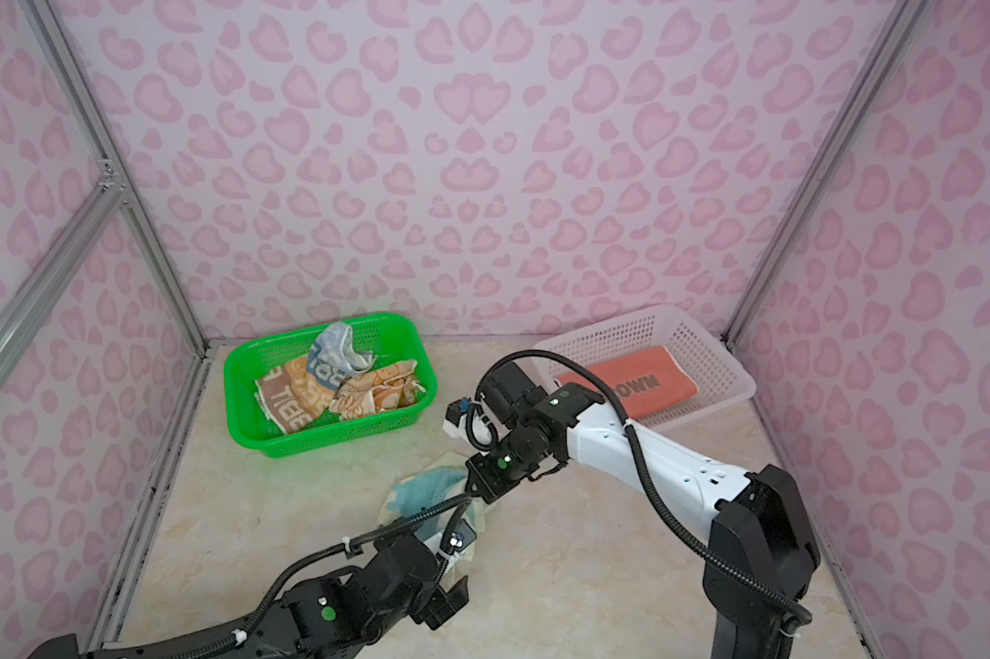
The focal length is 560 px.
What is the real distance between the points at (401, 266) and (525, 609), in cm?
67.6
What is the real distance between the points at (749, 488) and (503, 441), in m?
0.305
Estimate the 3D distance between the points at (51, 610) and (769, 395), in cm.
133.0
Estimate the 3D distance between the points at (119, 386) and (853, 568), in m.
1.299
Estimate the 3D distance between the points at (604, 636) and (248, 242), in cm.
92.8
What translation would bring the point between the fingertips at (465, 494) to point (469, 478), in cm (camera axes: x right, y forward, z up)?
0.1, -10.3, 4.1
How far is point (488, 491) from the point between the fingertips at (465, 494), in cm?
12.0
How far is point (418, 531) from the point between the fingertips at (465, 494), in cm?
14.0
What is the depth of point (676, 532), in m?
0.472
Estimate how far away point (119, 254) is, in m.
0.987
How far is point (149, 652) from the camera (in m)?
0.474
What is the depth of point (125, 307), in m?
1.011
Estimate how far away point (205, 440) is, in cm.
107.6
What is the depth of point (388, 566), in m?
0.577
